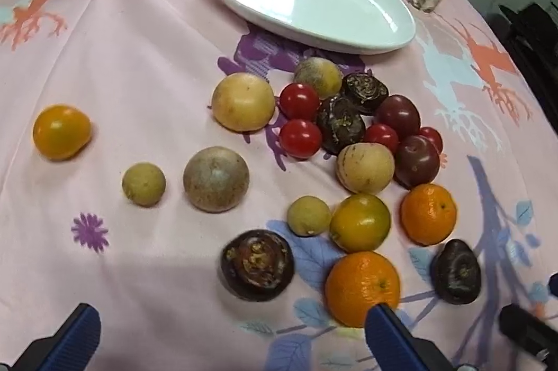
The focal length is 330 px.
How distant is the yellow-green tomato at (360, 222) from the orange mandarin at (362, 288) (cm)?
approx. 4.2cm
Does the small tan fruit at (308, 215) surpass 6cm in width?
no
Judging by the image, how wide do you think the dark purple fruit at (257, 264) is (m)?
approx. 0.043m
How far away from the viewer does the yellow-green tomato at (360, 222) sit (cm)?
approx. 18.5cm
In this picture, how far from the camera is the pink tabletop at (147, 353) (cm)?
approx. 16.8cm
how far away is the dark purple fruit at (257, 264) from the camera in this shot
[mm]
approx. 178mm
